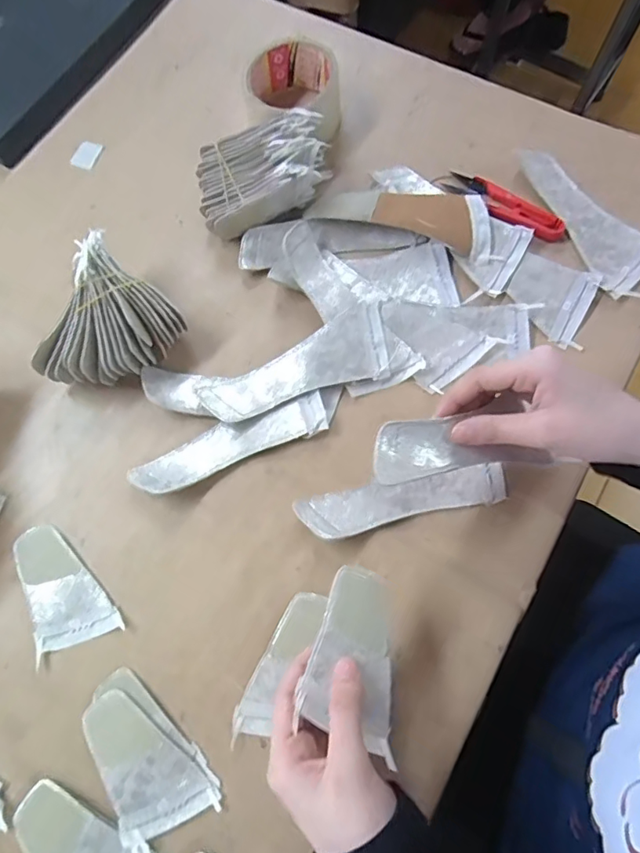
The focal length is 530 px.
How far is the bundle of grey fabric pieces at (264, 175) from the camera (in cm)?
47.2
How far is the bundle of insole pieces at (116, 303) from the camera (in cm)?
42.8
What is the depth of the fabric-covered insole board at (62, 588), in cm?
39.4
